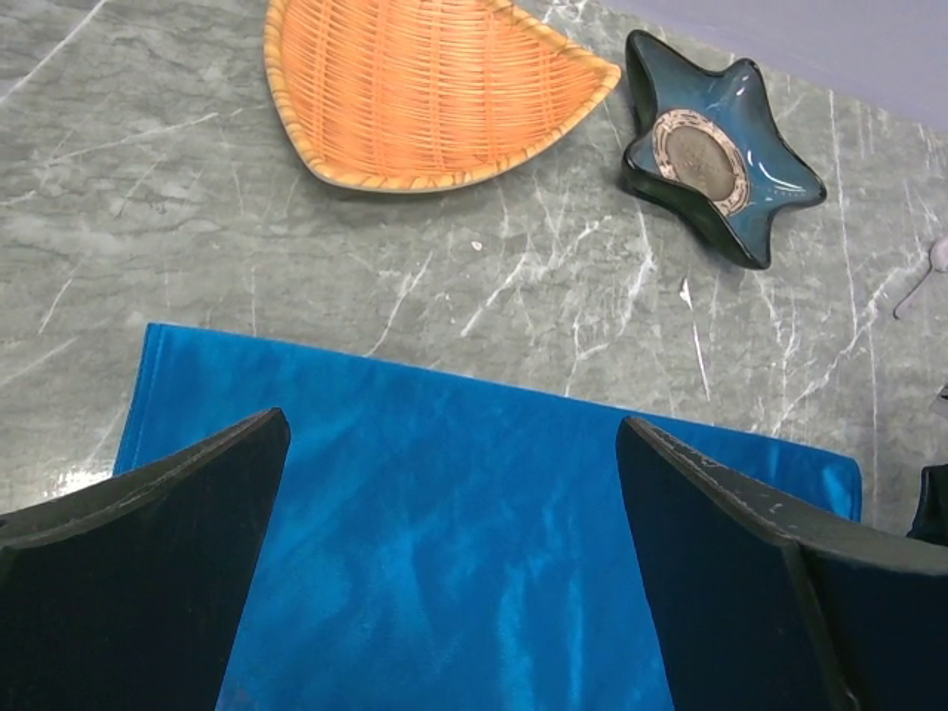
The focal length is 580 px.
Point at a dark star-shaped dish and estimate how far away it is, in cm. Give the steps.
Position in the image: (708, 156)
Edges: (629, 84), (808, 206)
Apparent span = sqrt((808 - 629)^2 + (206 - 84)^2) = 217 px
Actual span: about 18.6 cm
Depth = focal length * actual span / apparent span = 580 * 18.6 / 217 = 49.7 cm
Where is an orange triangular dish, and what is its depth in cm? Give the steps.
Position in the image: (403, 95)
Edges: (273, 96), (606, 96)
Apparent span = 606 - 273 = 333 px
Actual span: about 21.3 cm
Depth = focal length * actual span / apparent span = 580 * 21.3 / 333 = 37.1 cm
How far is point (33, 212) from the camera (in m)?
0.287
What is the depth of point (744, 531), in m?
0.080
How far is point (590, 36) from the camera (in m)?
0.504
